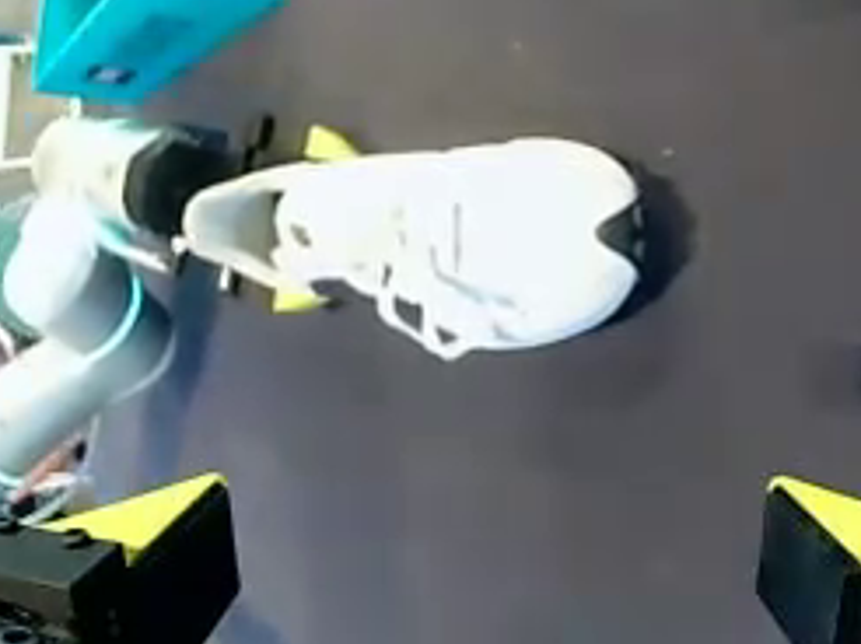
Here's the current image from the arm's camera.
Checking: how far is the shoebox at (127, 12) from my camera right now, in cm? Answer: 57.2 centimetres
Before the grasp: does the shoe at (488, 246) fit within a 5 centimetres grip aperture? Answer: no
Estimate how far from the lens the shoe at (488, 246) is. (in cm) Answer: 34.1 centimetres
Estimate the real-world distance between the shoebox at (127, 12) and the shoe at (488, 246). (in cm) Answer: 44.4 centimetres
